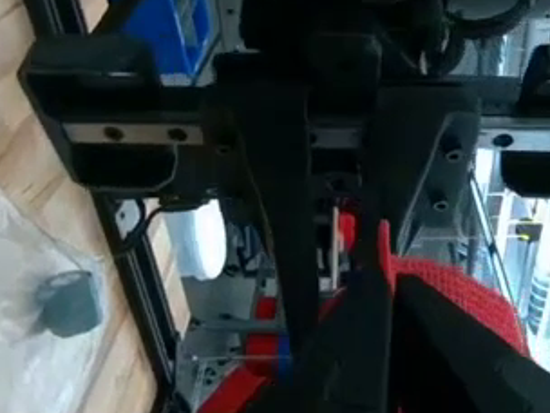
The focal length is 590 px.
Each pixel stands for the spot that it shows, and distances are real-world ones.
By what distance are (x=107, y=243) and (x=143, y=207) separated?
76 mm

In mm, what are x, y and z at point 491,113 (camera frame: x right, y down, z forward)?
(65, -28, 170)

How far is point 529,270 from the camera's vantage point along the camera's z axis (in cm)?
444.9

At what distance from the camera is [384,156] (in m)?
0.150

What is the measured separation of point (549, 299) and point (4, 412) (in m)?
4.600

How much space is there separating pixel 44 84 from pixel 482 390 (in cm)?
15.1

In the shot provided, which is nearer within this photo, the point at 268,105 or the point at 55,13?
the point at 268,105

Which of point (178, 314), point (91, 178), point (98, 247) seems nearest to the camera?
point (91, 178)

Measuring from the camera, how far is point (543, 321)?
4490mm

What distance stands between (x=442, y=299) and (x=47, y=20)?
0.597 meters

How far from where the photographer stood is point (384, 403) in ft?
0.201

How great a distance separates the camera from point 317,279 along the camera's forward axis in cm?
13.8

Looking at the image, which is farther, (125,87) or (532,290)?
(532,290)

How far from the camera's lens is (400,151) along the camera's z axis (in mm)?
149

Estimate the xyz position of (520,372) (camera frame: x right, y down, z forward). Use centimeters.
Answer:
(2.8, 1.9, 6.5)

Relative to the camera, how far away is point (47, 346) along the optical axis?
1.993ft

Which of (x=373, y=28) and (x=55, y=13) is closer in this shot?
(x=373, y=28)

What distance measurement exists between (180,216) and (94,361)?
1326 millimetres

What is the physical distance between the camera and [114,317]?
2.509ft

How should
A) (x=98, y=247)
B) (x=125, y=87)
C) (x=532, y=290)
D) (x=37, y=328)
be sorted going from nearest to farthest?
(x=125, y=87) → (x=37, y=328) → (x=98, y=247) → (x=532, y=290)

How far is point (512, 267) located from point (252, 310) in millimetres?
2171

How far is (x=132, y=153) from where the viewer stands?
0.203 meters

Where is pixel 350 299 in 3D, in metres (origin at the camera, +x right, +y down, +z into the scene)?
(0.012, 0.014, 0.089)
